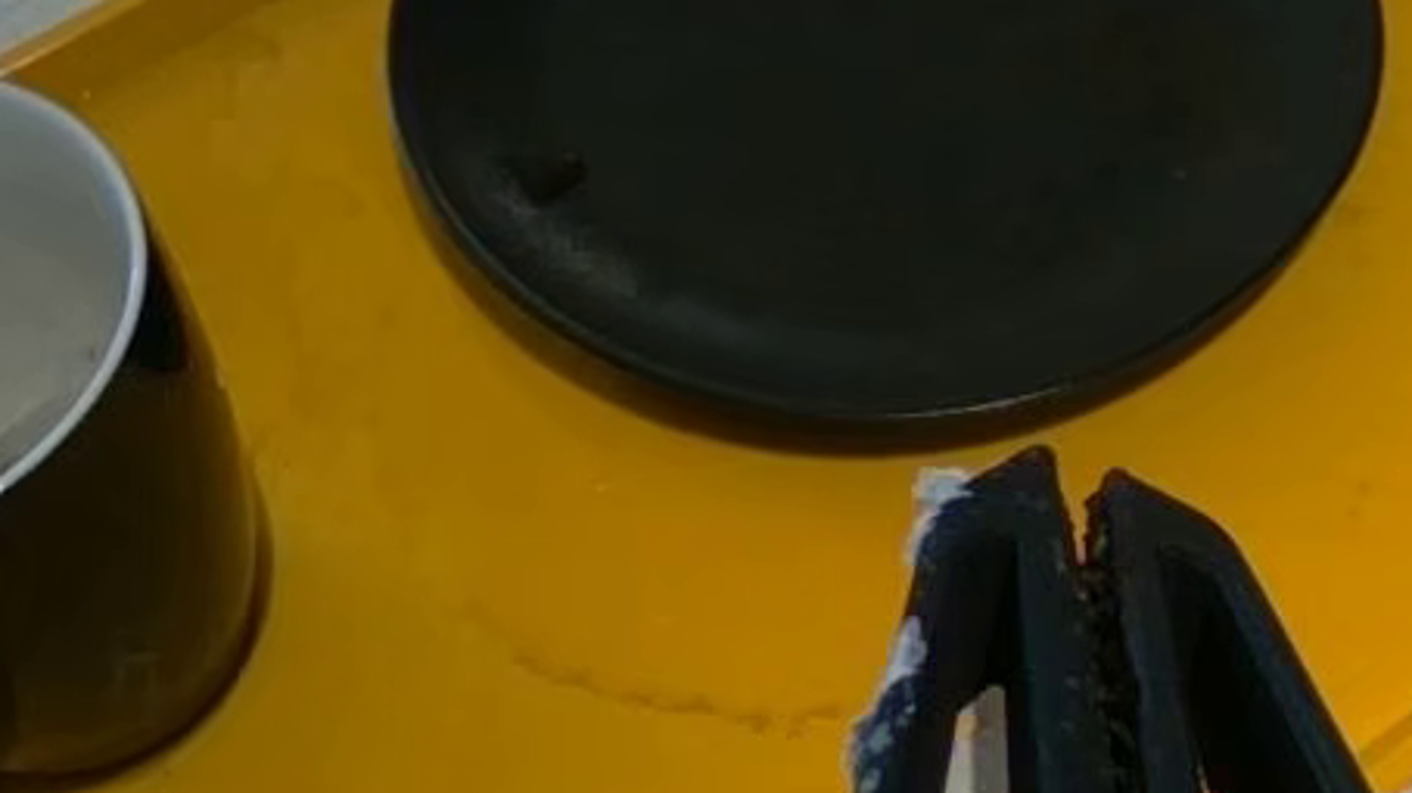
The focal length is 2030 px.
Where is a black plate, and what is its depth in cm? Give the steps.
Location: (894, 4)
Edges: (390, 59), (1379, 59)
Size in the image = 1379 - 390 = 989 px
True size ≈ 20.0 cm
Distance = focal length · true size / size in the image = 2030 · 20.0 / 989 = 41.1 cm
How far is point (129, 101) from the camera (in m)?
0.425
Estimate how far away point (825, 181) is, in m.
0.403
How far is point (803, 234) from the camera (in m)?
0.396
